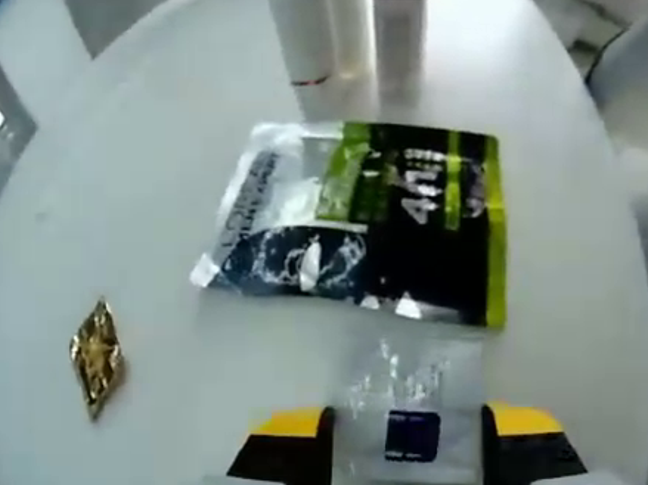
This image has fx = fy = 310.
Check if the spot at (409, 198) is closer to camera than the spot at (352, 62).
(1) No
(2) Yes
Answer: (2)
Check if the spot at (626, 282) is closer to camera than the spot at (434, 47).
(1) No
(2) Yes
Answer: (2)
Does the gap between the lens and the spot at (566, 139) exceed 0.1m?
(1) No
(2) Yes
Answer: (2)
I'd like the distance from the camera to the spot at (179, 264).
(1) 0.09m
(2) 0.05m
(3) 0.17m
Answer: (3)
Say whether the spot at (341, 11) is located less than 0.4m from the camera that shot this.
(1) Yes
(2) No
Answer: (1)
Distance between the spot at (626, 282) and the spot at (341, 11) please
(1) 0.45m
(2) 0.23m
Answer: (2)
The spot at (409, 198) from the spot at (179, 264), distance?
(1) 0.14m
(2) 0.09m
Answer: (1)
